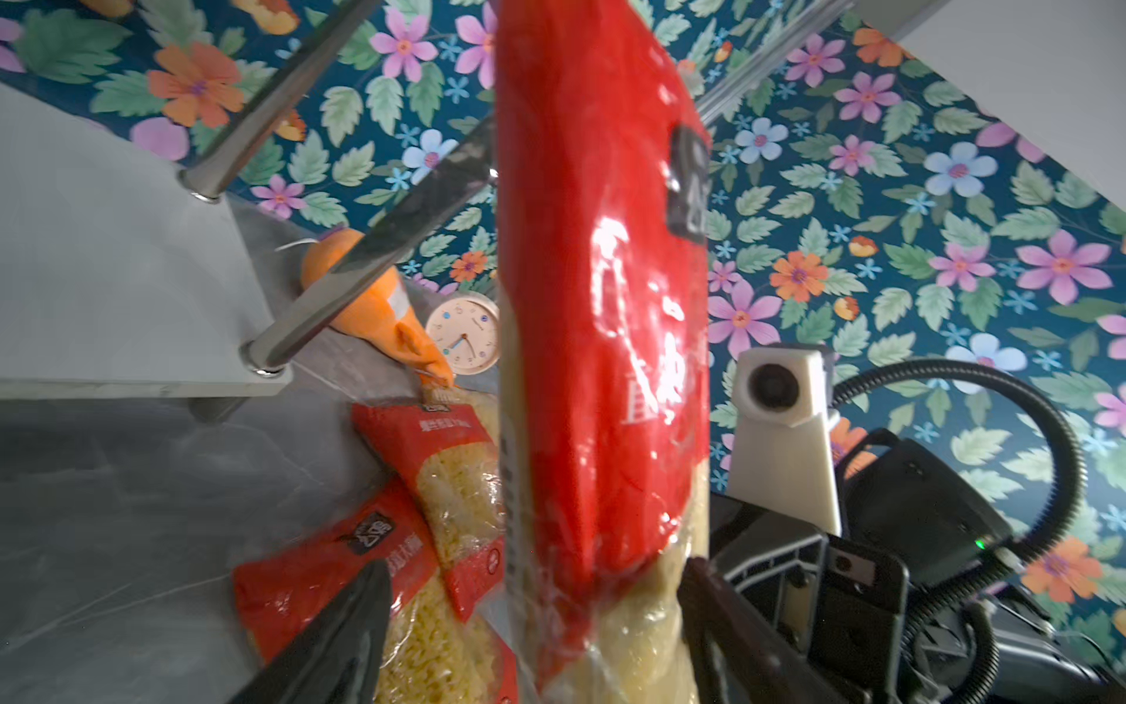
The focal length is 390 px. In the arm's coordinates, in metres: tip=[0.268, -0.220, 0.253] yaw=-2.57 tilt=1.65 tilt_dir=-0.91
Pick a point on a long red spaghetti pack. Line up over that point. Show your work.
Long red spaghetti pack: pixel (604, 142)
Going straight down, the gripper lands at: (536, 583)
Error right in the picture ~ -0.062 m, ignoring height (the point only appears right of the landing spot because of the viewpoint)
Error up in the picture ~ 0.009 m
Picture right, in the arm's axes = (cos(yaw), sin(yaw)) = (cos(-2.57), sin(-2.57)) = (-0.841, -0.541)
Picture up, in the arm's axes = (-sin(yaw), cos(yaw)) = (0.541, -0.841)
Move = error right * picture right + error up * picture up = -0.062 * (-0.841, -0.541) + 0.009 * (0.541, -0.841) = (0.057, 0.026) m
New position = tip + move = (0.268, -0.220) + (0.057, 0.026) = (0.325, -0.194) m
Distance to move = sqrt(0.057**2 + 0.026**2) = 0.063 m
Already lined up (within 0.02 m)? 0.063 >= 0.02, so no
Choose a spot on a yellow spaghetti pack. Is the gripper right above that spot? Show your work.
Yellow spaghetti pack: pixel (431, 441)
Going straight down, the gripper lands at: (536, 583)
Error right in the picture ~ 0.038 m, ignoring height (the point only appears left of the landing spot because of the viewpoint)
Error up in the picture ~ 0.284 m
Picture right, in the arm's axes = (cos(yaw), sin(yaw)) = (cos(-2.57), sin(-2.57)) = (-0.841, -0.541)
Picture up, in the arm's axes = (-sin(yaw), cos(yaw)) = (0.541, -0.841)
Move = error right * picture right + error up * picture up = 0.038 * (-0.841, -0.541) + 0.284 * (0.541, -0.841) = (0.122, -0.259) m
New position = tip + move = (0.268, -0.220) + (0.122, -0.259) = (0.390, -0.479) m
Distance to move = sqrt(0.122**2 + (-0.259)**2) = 0.286 m
Lined up (within 0.02 m)? 0.286 >= 0.02, so no
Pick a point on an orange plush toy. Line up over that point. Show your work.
Orange plush toy: pixel (377, 318)
Going straight down, the gripper lands at: (536, 583)
Error right in the picture ~ -0.086 m
Error up in the picture ~ 0.368 m
Picture right, in the arm's axes = (cos(yaw), sin(yaw)) = (cos(-2.57), sin(-2.57)) = (-0.841, -0.541)
Picture up, in the arm's axes = (-sin(yaw), cos(yaw)) = (0.541, -0.841)
Move = error right * picture right + error up * picture up = -0.086 * (-0.841, -0.541) + 0.368 * (0.541, -0.841) = (0.271, -0.263) m
New position = tip + move = (0.268, -0.220) + (0.271, -0.263) = (0.539, -0.483) m
Distance to move = sqrt(0.271**2 + (-0.263)**2) = 0.378 m
Already lined up (within 0.02 m)? 0.378 >= 0.02, so no
